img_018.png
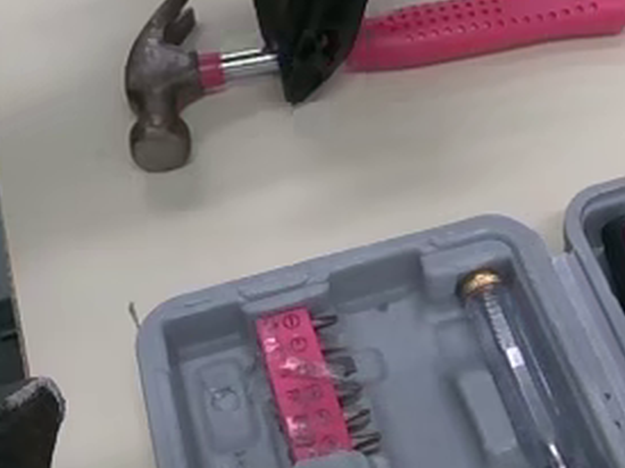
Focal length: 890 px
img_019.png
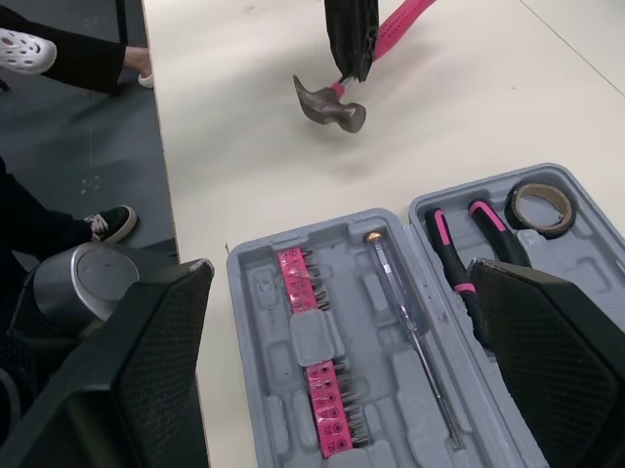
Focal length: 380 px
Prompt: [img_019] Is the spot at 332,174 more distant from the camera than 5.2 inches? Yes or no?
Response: yes

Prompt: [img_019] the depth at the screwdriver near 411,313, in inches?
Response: 9.1 inches

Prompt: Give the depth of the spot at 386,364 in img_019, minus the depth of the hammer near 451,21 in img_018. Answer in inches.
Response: -3.7 inches

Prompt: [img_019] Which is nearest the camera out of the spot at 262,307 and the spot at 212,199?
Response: the spot at 262,307

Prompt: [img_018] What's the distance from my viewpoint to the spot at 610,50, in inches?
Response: 12.4 inches

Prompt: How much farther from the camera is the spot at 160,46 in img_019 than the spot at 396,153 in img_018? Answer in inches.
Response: 4.6 inches

